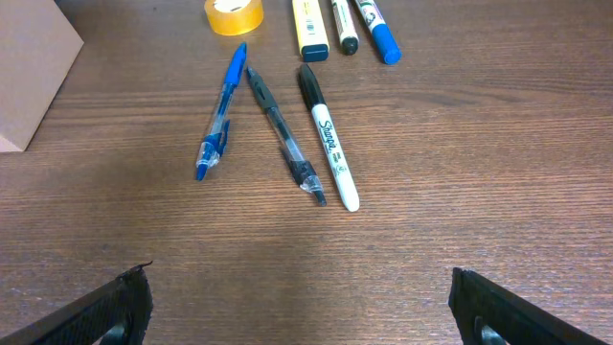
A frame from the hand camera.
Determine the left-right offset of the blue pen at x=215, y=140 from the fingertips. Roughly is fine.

Left 6 cm

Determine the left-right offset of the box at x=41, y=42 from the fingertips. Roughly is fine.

Left 22 cm

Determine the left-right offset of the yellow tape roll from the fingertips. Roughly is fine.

Left 7 cm

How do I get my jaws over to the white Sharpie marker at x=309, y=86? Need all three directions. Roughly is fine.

Right 0 cm, up 3 cm and forward 18 cm

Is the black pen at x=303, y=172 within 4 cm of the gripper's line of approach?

Yes

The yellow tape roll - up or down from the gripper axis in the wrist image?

Up

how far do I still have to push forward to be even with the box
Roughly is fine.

20 cm

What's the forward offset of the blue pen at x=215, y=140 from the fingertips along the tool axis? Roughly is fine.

14 cm

